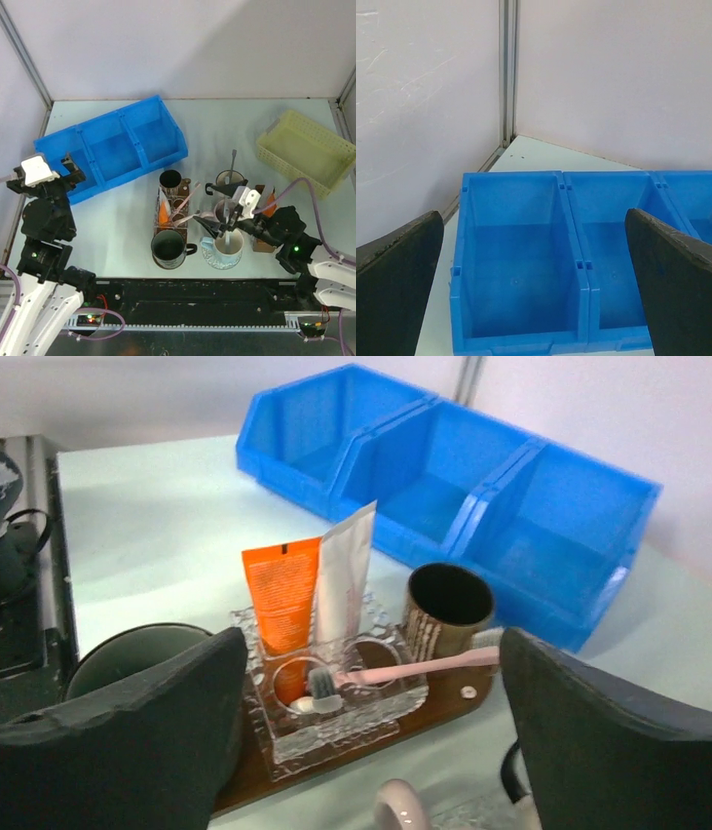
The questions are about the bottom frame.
* **side shift to align with the dark mug at (x=134, y=645) (cm; count right as positive):** -14
* **camera depth of the pale mug at (x=397, y=797) (cm):** 25
* **the pale mug at (x=397, y=797) left/right of gripper:** right
